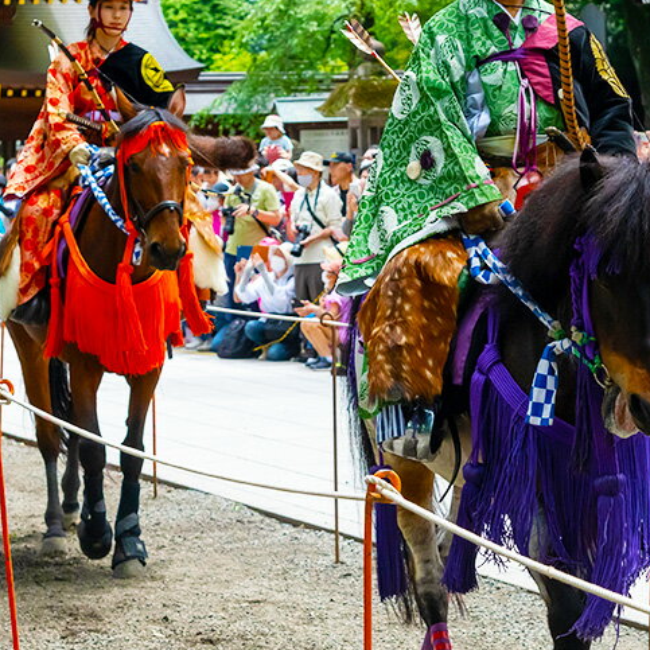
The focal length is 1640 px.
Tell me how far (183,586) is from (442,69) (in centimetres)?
316

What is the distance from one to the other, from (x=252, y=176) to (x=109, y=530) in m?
9.07

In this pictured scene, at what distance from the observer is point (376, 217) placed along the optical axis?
5.15 meters

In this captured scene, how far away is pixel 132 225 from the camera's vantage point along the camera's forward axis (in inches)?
278

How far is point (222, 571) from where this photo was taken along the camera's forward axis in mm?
7522

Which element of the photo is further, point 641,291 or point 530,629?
point 530,629

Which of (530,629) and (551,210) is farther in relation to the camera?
(530,629)

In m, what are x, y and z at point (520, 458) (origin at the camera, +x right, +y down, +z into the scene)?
(0.53, 0.36, 4.47)

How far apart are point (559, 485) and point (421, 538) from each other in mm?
914

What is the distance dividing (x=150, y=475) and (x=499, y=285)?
549 centimetres

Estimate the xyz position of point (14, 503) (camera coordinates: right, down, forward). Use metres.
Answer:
(-1.76, 1.01, 9.21)

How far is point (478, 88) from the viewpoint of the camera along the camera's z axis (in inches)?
196

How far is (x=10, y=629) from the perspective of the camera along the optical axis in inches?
258

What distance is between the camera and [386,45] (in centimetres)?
2077

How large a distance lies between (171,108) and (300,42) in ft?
47.8

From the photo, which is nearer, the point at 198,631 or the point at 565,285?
the point at 565,285

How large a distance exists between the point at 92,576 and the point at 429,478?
2.67 metres

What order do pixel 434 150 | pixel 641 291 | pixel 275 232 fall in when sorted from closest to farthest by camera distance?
pixel 641 291
pixel 434 150
pixel 275 232

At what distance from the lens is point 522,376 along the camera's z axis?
15.0 feet

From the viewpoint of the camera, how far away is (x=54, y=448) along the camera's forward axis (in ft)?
26.7

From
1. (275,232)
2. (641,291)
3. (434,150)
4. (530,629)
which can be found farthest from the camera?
(275,232)

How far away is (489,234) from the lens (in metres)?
4.89

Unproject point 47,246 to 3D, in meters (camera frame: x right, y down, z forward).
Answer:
(-1.28, -0.36, 7.53)
